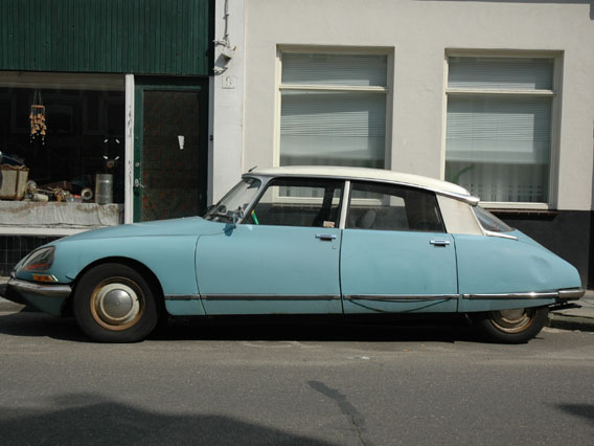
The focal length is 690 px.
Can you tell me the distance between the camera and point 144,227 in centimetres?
641

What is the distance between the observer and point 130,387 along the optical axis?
485 centimetres

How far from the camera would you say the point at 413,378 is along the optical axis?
5.37m

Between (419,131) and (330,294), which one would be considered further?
(419,131)

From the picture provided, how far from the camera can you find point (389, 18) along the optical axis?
33.8 ft

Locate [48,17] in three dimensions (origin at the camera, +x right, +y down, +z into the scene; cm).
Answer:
(-368, -305, 1019)

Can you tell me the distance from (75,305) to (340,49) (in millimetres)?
6145

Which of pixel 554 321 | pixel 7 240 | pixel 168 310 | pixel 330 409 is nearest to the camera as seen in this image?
pixel 330 409

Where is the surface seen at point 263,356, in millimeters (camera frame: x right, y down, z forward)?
(-295, 1158, 5983)

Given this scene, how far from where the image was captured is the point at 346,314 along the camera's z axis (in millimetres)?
6300

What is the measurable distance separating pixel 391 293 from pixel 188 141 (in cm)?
534

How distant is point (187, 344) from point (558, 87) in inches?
280

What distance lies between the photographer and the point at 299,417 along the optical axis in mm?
4320

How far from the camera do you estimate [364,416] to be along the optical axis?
438 centimetres

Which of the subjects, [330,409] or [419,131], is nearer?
[330,409]

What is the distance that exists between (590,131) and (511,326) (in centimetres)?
483

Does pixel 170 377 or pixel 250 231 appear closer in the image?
pixel 170 377

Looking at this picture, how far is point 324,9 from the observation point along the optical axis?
10276 mm

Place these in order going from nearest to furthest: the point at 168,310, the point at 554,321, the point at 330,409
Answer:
the point at 330,409 < the point at 168,310 < the point at 554,321

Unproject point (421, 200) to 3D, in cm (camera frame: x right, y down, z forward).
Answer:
(118, -21, 650)

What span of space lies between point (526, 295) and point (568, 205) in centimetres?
444

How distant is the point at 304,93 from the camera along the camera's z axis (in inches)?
420

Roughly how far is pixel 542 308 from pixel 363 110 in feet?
16.4
